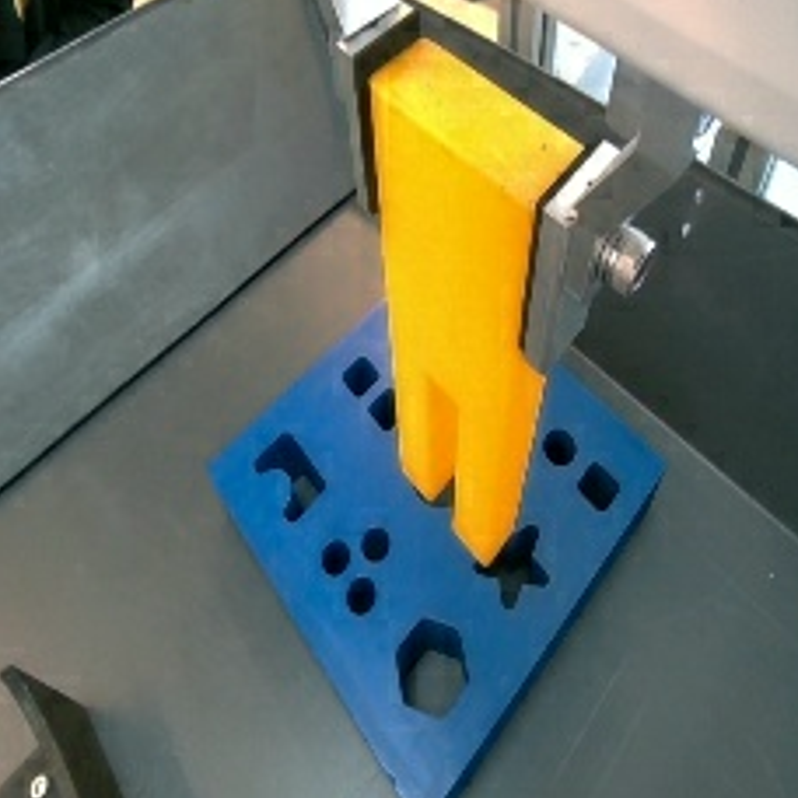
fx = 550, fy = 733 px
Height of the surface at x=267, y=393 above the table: 0.0 cm.
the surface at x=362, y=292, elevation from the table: 0.0 cm.
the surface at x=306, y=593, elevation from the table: 5.0 cm.
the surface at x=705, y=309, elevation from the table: 7.9 cm.
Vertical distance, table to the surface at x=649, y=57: 33.4 cm.
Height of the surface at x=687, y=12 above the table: 34.0 cm.
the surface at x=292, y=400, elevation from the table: 5.0 cm.
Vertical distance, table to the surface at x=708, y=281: 9.4 cm.
